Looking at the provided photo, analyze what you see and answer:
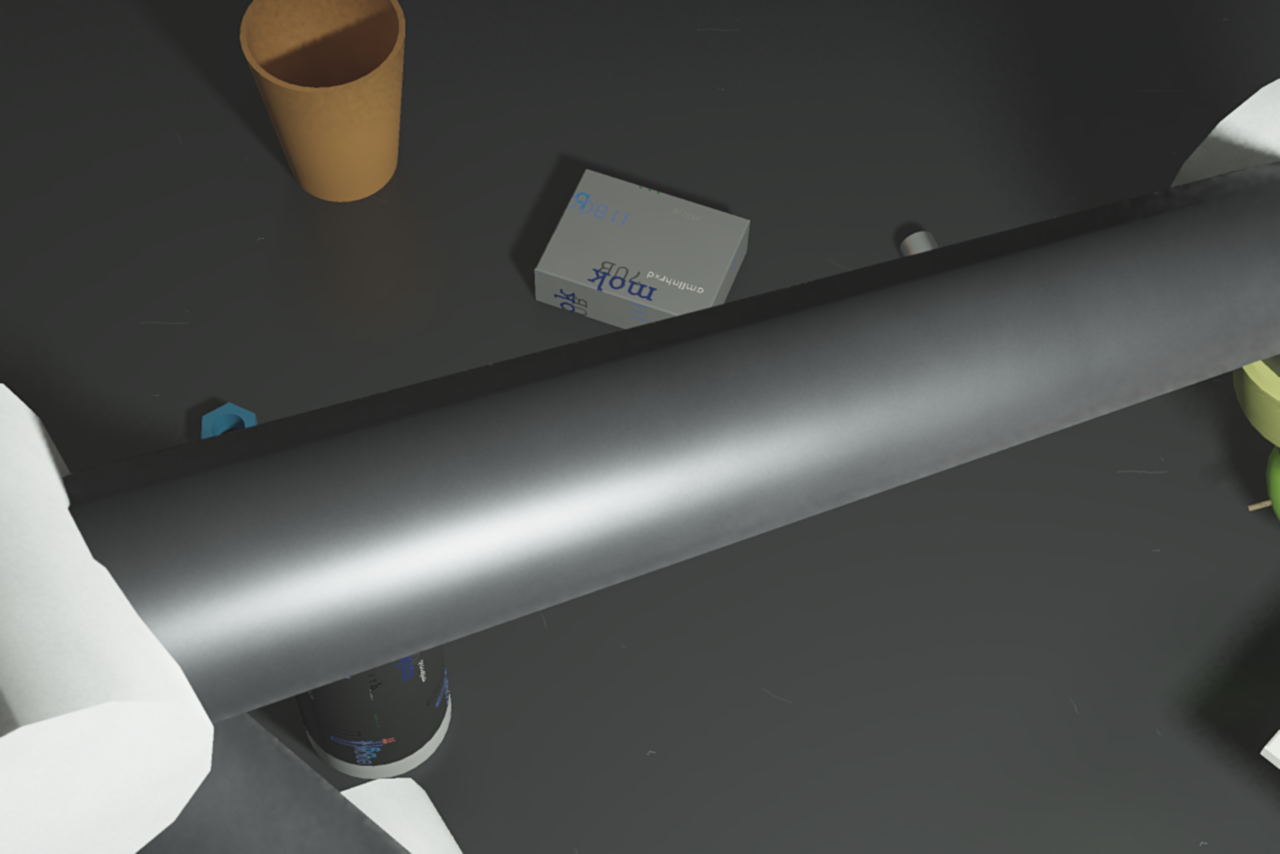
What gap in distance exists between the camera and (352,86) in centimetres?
100.9

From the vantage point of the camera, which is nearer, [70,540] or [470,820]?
[70,540]

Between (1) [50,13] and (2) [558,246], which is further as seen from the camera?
(1) [50,13]

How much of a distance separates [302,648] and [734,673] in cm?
54.7

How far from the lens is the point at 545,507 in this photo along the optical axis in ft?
1.51

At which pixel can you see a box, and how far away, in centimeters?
(638,254), 105.0 centimeters

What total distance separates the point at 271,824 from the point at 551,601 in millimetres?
94

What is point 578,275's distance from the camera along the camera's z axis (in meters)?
1.04

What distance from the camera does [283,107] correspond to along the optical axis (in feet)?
3.37

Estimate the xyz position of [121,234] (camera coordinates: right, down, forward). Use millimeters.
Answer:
(-273, -101, 1086)

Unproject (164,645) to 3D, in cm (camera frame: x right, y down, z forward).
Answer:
(-9.4, 4.3, 40.7)

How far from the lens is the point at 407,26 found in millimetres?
1166

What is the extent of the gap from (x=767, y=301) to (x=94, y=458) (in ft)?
1.90

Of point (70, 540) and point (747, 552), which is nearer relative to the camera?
point (70, 540)

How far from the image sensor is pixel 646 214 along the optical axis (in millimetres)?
1064

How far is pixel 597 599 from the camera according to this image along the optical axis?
3.211 ft

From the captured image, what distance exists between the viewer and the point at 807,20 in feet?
3.85
